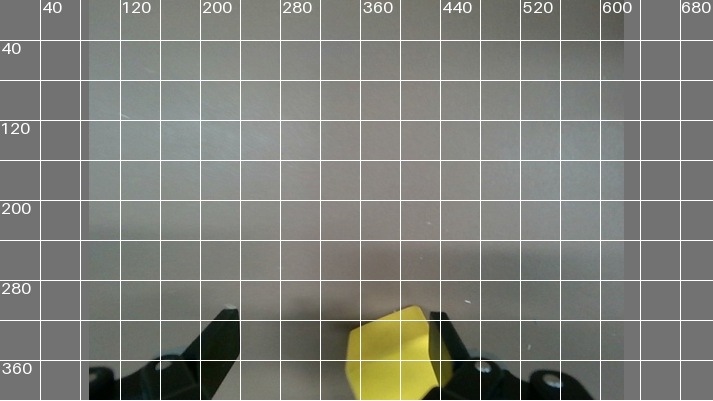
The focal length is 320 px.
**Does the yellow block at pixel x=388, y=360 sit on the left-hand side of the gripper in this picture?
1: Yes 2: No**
2

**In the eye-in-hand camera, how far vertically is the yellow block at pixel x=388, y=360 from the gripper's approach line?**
down: 1.9 cm

